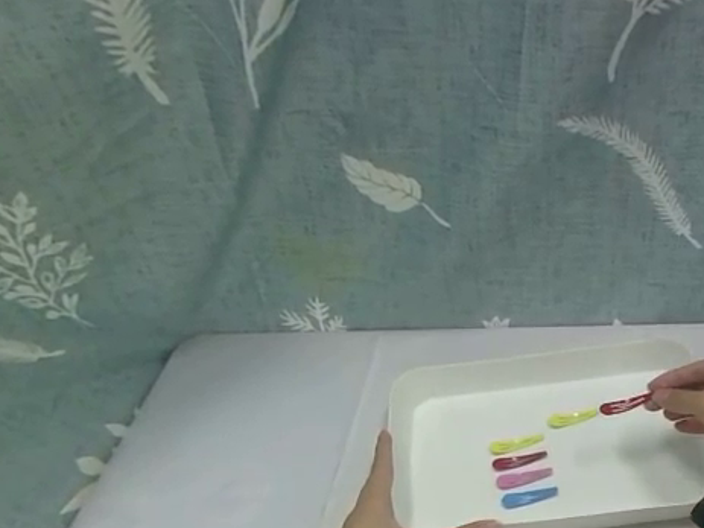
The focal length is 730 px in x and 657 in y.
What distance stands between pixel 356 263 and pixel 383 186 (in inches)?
3.94

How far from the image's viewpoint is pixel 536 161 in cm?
59.7

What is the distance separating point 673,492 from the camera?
0.530m

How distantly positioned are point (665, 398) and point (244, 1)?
0.413 metres

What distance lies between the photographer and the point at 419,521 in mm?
592

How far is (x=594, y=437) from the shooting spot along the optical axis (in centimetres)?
59.8

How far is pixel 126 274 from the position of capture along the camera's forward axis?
2.435 feet

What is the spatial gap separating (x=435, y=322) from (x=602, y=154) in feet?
0.874

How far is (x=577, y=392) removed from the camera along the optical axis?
2.093 ft

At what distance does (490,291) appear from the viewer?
720 millimetres

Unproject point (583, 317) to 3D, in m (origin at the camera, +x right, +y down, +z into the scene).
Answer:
(0.218, 0.054, 0.707)

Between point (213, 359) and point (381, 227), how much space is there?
0.250m

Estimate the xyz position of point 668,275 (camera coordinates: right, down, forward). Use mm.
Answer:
(283, 5, 647)

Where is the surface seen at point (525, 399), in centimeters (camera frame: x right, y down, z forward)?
(14.7, 13.3, 65.1)

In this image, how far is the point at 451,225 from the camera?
2.217 ft

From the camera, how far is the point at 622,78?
553mm
